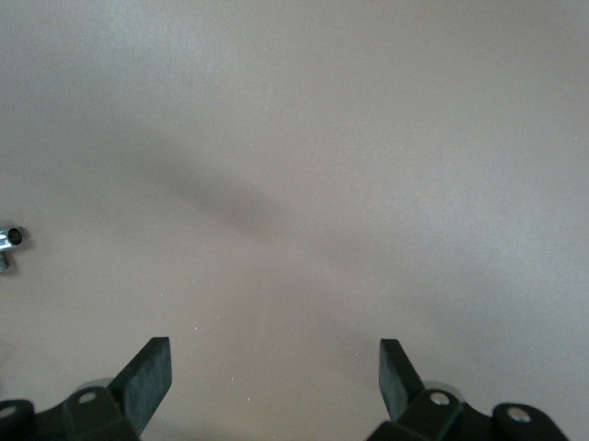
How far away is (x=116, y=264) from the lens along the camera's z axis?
1.000 feet

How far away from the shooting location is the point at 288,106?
27.8 cm

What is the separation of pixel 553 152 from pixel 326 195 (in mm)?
186

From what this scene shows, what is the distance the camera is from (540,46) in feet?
0.881

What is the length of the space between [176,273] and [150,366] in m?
0.184

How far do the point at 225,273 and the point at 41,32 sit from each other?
0.232m

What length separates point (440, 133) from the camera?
282mm

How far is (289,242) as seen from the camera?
0.985ft

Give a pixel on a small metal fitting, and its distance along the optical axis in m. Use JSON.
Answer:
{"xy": [10, 241], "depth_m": 0.286}

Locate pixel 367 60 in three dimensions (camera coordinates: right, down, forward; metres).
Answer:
(0.054, -0.126, 0.271)

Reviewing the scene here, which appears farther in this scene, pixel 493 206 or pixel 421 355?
pixel 421 355

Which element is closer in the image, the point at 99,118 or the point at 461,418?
the point at 461,418

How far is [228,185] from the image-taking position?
29.1cm

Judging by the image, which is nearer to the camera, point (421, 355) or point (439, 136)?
point (439, 136)

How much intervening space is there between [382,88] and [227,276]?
0.198 meters

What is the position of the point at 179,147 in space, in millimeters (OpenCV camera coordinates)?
(-95, -62, 284)

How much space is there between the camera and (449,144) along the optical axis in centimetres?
28.3

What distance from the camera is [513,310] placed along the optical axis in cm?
31.2
